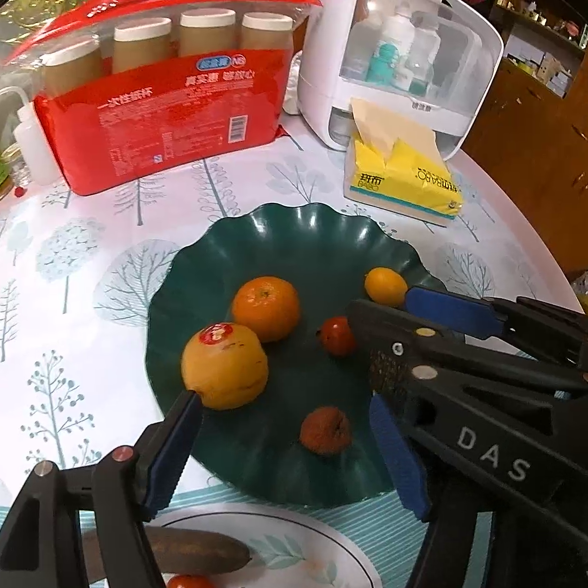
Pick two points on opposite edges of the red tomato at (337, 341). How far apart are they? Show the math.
Physical size ≈ 2.8 cm
Opposite edges: (329, 318), (343, 356)
Apparent size = √((343 − 329)² + (356 − 318)²) = 40 px
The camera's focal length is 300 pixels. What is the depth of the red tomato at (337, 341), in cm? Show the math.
Distance = focal length × physical size ÷ apparent size = 300 × 2.8 ÷ 40 = 21.0 cm
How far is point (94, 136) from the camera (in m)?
0.208
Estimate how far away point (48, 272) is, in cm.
22.4
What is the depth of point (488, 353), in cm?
7.2
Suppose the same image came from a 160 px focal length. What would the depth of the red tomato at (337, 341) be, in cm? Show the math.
Distance = focal length × physical size ÷ apparent size = 160 × 2.8 ÷ 40 = 11.2 cm
